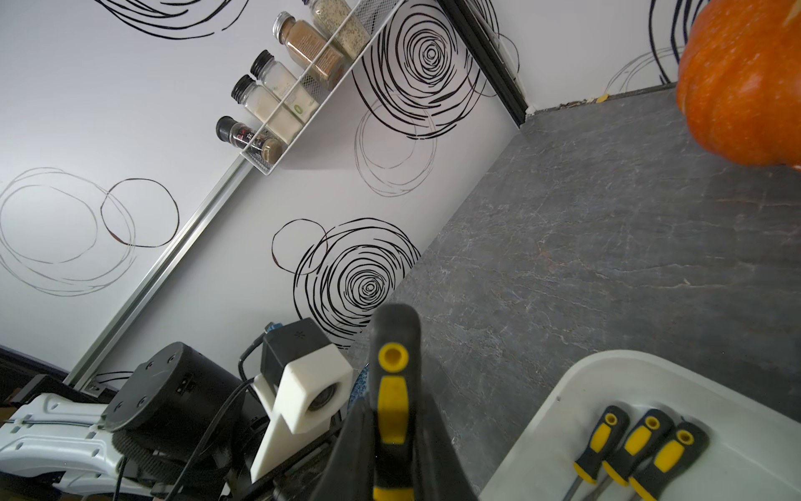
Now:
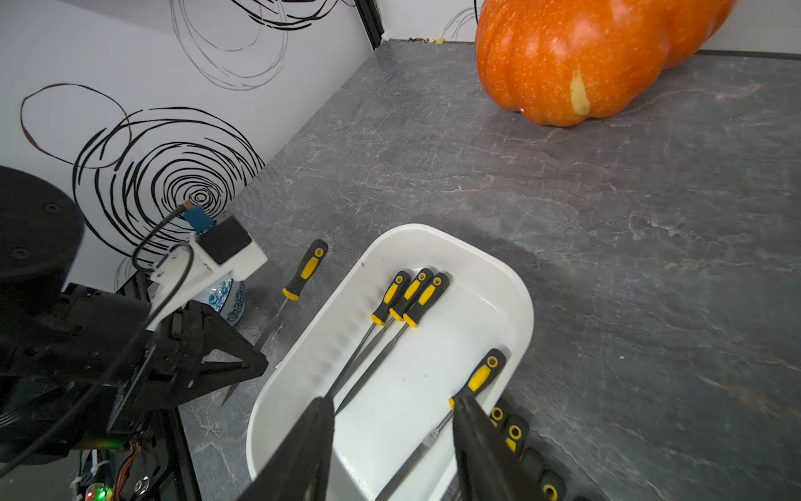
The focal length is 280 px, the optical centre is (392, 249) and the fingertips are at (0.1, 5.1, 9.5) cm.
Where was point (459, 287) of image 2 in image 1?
[730, 452]
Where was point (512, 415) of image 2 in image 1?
out of view
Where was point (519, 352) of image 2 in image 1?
out of view
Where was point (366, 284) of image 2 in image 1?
[562, 422]
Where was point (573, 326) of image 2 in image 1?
out of view
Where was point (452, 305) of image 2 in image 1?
[722, 482]
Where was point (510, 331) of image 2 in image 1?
out of view
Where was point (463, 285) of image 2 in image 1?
[738, 450]
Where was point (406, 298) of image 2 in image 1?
[631, 452]
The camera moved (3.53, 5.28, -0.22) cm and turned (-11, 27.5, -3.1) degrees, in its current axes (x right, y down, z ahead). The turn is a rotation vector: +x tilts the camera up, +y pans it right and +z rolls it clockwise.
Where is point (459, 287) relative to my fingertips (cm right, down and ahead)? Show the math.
Match in image 1: (730, 452)
Lens distortion: small, but non-square pixels can throw off triangulation
Estimated depth ≈ 29.4 cm
Right of the camera ≈ 7.0 cm
Down from the camera ≈ 3.7 cm
Offset = (right, down, depth) − fingertips = (7.0, 3.7, 29.4) − (0.1, 5.1, 9.5) = (6.9, -1.4, 19.9) cm
Between the fingers? no
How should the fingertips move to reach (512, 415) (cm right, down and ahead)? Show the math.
Match in image 1: out of view, so can't triangulate
Estimated depth ≈ 22.3 cm
Right of the camera ≈ 9.6 cm
Down from the camera ≈ 12.3 cm
Offset = (right, down, depth) − fingertips = (9.6, 12.3, 22.3) − (0.1, 5.1, 9.5) = (9.5, 7.2, 12.8) cm
Between the fingers? no
